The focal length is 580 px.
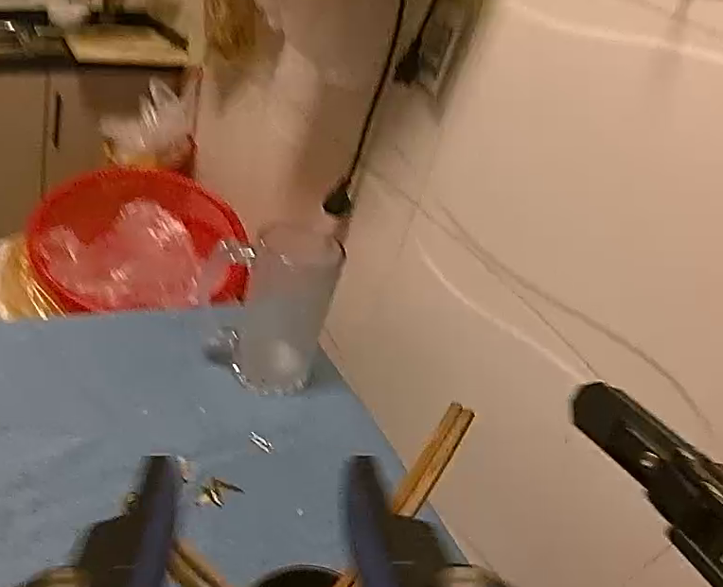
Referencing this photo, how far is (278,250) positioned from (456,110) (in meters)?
0.263

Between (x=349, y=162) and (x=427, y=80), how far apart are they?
0.629ft

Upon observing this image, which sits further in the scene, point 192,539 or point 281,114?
point 281,114

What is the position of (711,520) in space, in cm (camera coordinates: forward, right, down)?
(13.1, 10.0, 5.9)

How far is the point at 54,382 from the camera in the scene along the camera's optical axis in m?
0.468

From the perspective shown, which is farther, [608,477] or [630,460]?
[608,477]

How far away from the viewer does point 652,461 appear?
168mm

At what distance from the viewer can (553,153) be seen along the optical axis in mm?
506

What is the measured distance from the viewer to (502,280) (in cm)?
57.3

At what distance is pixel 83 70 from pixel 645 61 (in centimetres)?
123.9

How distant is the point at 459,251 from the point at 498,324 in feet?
0.303

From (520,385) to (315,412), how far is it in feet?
0.670

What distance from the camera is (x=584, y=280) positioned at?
1.605 ft

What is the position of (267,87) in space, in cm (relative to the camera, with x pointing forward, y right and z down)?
(96.8, -15.5, -36.4)

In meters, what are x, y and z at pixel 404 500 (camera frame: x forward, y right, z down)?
(0.296, 0.025, 0.109)

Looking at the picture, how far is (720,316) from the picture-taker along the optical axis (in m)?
0.380

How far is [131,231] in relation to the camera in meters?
0.781

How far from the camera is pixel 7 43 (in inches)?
45.40

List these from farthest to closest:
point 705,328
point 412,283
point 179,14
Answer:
1. point 179,14
2. point 412,283
3. point 705,328

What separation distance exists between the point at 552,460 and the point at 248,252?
0.344 meters

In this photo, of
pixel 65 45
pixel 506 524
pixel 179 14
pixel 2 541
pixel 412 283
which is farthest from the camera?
pixel 179 14

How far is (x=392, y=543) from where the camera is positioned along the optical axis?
0.291 ft
